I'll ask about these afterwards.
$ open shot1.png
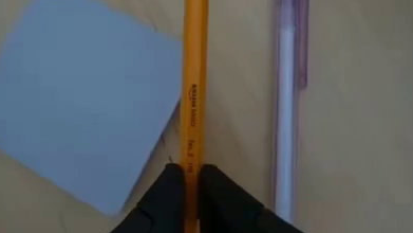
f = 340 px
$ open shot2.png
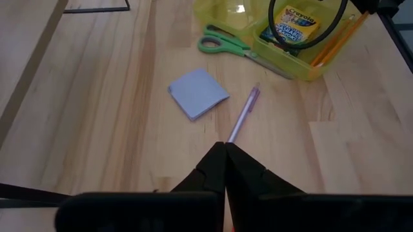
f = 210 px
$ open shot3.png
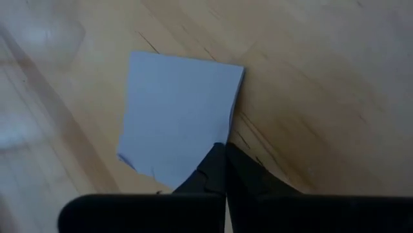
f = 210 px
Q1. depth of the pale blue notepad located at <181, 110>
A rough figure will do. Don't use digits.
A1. one hundred fourteen millimetres

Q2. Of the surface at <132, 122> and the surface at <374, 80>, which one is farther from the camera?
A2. the surface at <132, 122>

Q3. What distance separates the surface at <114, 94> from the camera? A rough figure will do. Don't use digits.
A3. one hundred forty-one millimetres

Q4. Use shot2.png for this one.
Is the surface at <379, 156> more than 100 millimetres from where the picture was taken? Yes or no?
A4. yes

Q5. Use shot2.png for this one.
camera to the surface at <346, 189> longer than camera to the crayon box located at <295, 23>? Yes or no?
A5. no

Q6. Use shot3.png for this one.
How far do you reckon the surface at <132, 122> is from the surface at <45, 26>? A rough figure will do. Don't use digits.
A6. one hundred twenty-five millimetres

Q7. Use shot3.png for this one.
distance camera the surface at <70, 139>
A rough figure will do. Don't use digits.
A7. one hundred seventy-three millimetres

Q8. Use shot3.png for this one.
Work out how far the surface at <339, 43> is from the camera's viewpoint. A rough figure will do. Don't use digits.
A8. eighty millimetres

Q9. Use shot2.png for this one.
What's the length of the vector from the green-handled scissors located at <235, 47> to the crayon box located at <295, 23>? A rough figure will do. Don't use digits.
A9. one hundred fifteen millimetres

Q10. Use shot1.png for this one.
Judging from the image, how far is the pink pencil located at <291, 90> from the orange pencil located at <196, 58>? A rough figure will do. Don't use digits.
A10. fifty-nine millimetres

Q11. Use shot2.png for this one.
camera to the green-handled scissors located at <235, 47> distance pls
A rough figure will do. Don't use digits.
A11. three hundred eighty-four millimetres

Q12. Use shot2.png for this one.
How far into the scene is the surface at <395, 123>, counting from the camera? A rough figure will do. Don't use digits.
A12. three hundred thirteen millimetres

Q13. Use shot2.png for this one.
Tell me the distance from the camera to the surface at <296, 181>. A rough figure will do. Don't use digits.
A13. two hundred seventy-eight millimetres

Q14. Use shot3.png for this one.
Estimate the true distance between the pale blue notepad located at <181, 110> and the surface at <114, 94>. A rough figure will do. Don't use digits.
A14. fifty-eight millimetres

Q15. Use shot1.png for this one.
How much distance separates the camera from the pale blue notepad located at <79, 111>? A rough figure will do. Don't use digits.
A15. one hundred thirty-three millimetres

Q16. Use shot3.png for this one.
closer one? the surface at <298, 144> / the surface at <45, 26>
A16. the surface at <298, 144>

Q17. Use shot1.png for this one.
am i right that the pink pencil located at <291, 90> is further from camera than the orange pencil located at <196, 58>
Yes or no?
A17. yes

